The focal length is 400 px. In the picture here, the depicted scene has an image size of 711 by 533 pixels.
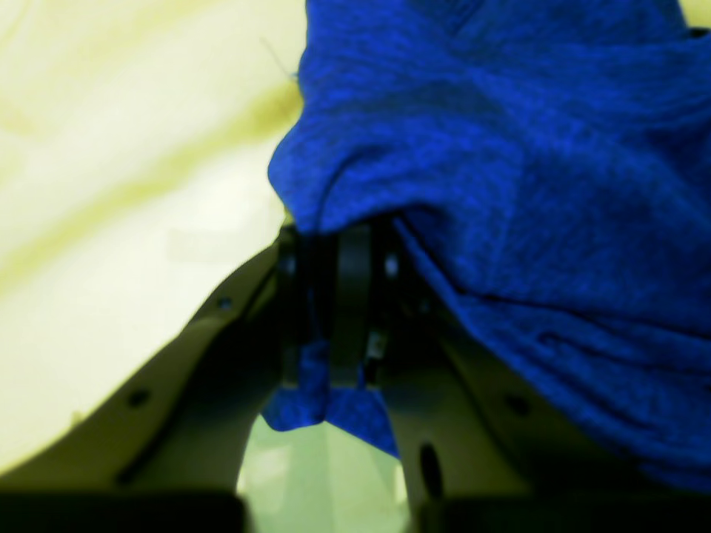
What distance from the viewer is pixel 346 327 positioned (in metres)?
0.095

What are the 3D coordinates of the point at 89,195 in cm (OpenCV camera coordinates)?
(-9.4, -2.5, 13.8)

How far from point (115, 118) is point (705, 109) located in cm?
20.7

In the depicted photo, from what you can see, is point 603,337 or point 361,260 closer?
point 361,260

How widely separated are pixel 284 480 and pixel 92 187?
0.440ft

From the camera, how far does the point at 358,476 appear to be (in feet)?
0.547

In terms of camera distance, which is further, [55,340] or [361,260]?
[55,340]

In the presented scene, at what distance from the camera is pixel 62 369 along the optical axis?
14.3 cm

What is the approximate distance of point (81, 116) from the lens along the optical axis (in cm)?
13.5

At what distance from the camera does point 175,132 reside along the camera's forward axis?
14.0 centimetres

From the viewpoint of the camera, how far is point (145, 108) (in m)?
0.138

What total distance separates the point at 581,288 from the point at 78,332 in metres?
0.180

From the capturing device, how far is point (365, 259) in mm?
92

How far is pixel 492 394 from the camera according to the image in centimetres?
6.4

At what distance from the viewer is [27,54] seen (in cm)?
13.0

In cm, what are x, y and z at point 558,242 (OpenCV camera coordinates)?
(6.9, -0.8, 14.0)

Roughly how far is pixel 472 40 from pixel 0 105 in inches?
6.35

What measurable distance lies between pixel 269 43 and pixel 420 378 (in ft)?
0.414

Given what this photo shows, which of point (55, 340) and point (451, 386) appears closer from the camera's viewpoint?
point (451, 386)

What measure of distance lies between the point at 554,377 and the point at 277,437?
0.349 ft

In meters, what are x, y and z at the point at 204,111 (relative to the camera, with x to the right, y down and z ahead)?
(-0.054, -0.055, 0.141)
